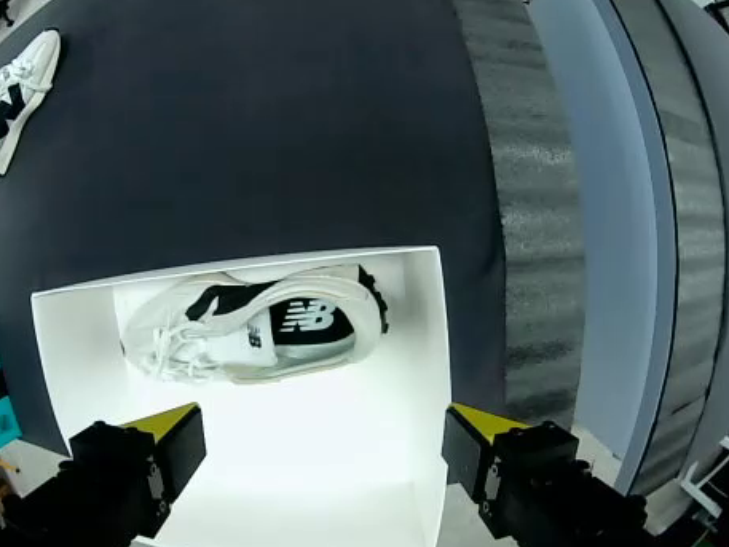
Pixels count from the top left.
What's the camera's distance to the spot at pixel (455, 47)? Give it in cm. about 34.1cm
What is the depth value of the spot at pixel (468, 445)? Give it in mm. about 86mm
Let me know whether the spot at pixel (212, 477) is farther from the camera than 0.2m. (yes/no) yes
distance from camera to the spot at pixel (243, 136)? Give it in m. about 0.342m
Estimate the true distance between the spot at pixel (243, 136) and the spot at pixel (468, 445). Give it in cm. about 36.8cm
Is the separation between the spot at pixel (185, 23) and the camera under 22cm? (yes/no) no
